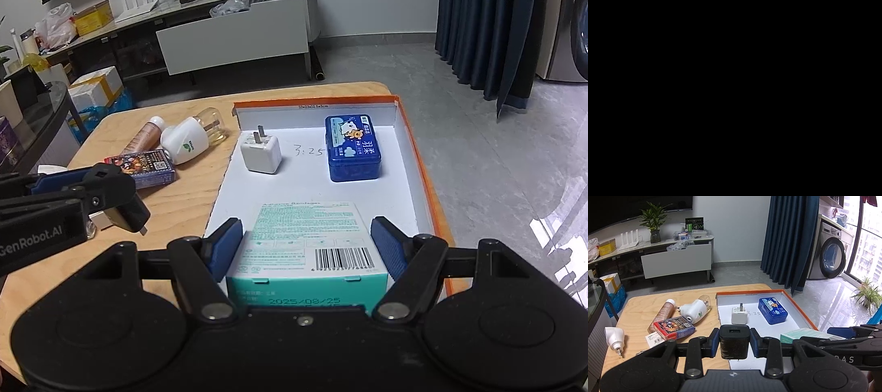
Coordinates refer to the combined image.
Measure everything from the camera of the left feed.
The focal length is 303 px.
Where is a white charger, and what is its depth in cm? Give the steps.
Pixel: (261, 155)
Opposite edges: (244, 140), (279, 166)
Size in pixels = √((279 − 244)² + (166 − 140)²) = 44 px
True size ≈ 5.2 cm
Depth = focal length × true size / size in pixels = 303 × 5.2 / 44 = 35.8 cm
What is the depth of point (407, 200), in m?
0.32
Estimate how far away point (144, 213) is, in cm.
17.2
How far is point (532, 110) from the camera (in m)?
1.09
